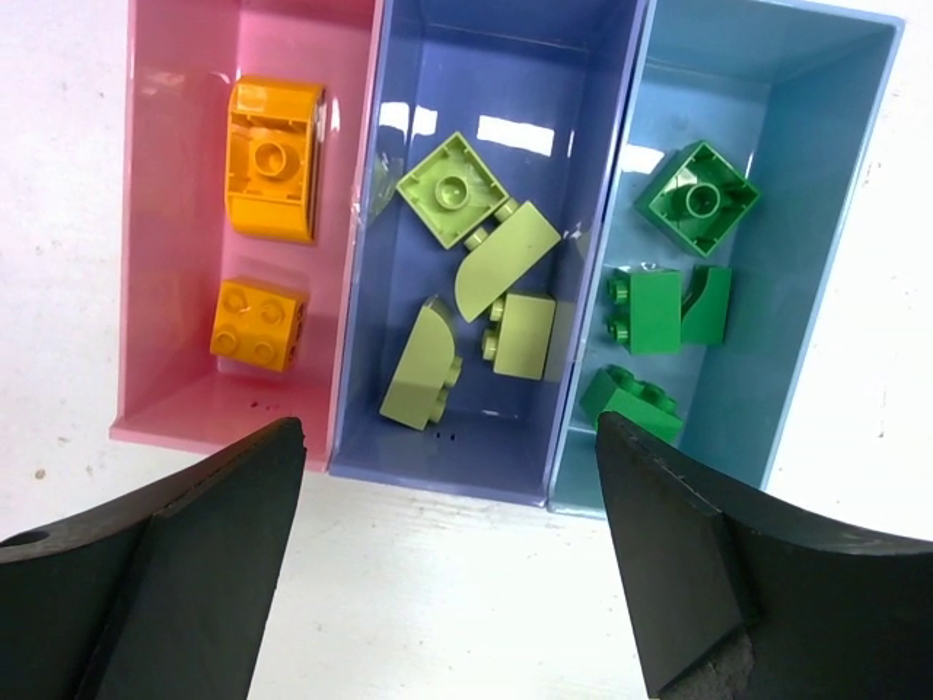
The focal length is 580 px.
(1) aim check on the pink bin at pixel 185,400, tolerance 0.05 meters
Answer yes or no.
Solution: No
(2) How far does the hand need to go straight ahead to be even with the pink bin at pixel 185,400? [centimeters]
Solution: Roughly 4.8 centimeters
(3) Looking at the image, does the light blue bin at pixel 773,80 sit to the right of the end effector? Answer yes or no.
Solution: Yes
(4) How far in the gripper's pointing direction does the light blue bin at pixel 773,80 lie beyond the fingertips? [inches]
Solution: Roughly 5.6 inches
